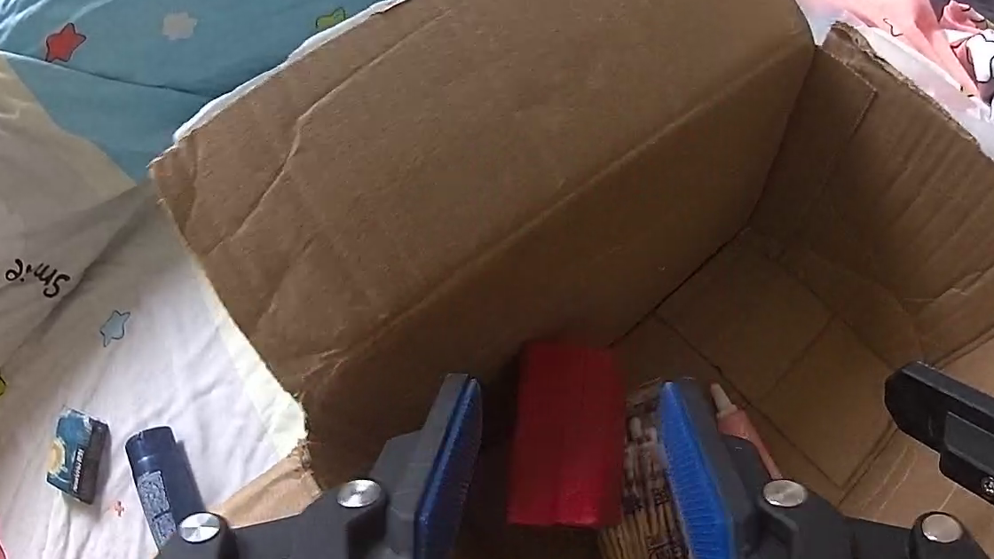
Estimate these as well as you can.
Question: What would you say the width of the red case is?
Answer: ~4.0 cm

Question: Measure the straight-line distance from the dark blue tube at (162, 476) to the cardboard box at (601, 135).
Answer: ~31.5 cm

Question: which of the cardboard box and the dark blue tube does the camera see from farther away
Answer: the dark blue tube

